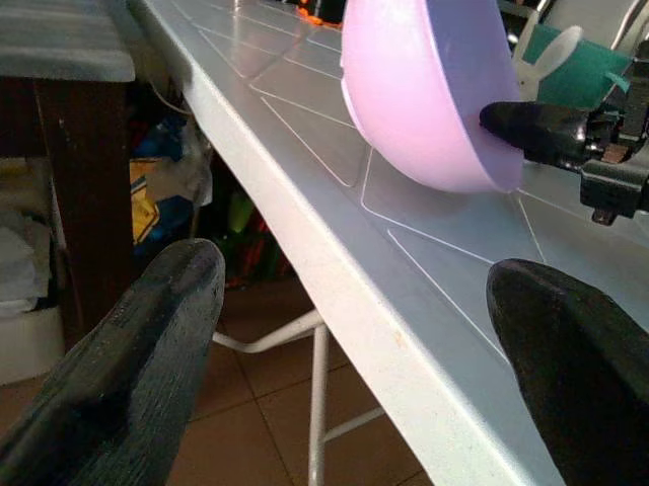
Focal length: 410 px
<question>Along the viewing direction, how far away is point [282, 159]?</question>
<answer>10.4 inches</answer>
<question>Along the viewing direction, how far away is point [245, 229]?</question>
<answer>37.5 inches</answer>
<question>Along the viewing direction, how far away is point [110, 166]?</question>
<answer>14.6 inches</answer>
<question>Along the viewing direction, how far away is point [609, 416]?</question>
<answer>2.5 inches</answer>
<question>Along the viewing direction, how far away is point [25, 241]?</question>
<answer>29.9 inches</answer>
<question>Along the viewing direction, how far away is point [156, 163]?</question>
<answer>30.4 inches</answer>
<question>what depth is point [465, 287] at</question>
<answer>7.8 inches</answer>
